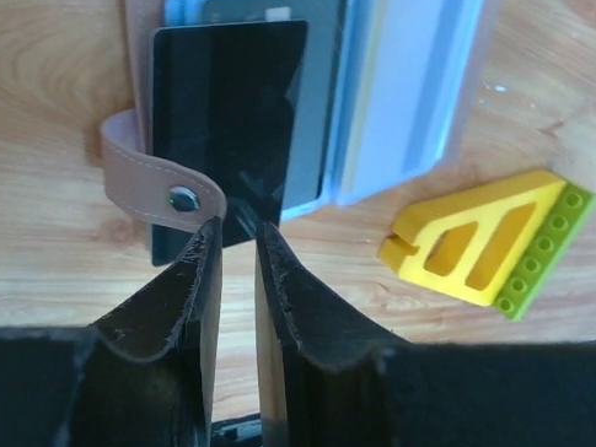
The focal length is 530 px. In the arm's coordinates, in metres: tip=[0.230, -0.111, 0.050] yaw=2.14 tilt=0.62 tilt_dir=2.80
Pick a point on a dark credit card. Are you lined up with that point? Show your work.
Dark credit card: at (227, 111)
Going straight down, the gripper lands at: (215, 208)
Error right in the picture ≈ 0.015 m
Error up in the picture ≈ 0.021 m
Picture right, in the arm's axes = (cos(yaw), sin(yaw)) = (cos(2.14), sin(2.14)) = (-0.539, 0.842)
Picture up, in the arm's axes = (-sin(yaw), cos(yaw)) = (-0.842, -0.539)
Move = error right · picture right + error up · picture up = 0.015 · (-0.539, 0.842) + 0.021 · (-0.842, -0.539) = (-0.026, 0.001) m
New position = tip + move = (0.230, -0.111) + (-0.026, 0.001) = (0.204, -0.110) m
Distance to move = √((-0.026)² + 0.001²) = 0.026 m
Lined up (within 0.02 m)? 0.026 ≥ 0.02, so no
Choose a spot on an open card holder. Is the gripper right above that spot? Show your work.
Open card holder: at (138, 31)
Going straight down, the gripper lands at: (215, 208)
Error right in the picture ≈ -0.011 m
Error up in the picture ≈ 0.048 m
Picture right, in the arm's axes = (cos(yaw), sin(yaw)) = (cos(2.14), sin(2.14)) = (-0.539, 0.842)
Picture up, in the arm's axes = (-sin(yaw), cos(yaw)) = (-0.842, -0.539)
Move = error right · picture right + error up · picture up = -0.011 · (-0.539, 0.842) + 0.048 · (-0.842, -0.539) = (-0.034, -0.035) m
New position = tip + move = (0.230, -0.111) + (-0.034, -0.035) = (0.196, -0.146) m
Distance to move = √((-0.034)² + (-0.035)²) = 0.049 m
Lined up (within 0.02 m)? 0.049 ≥ 0.02, so no
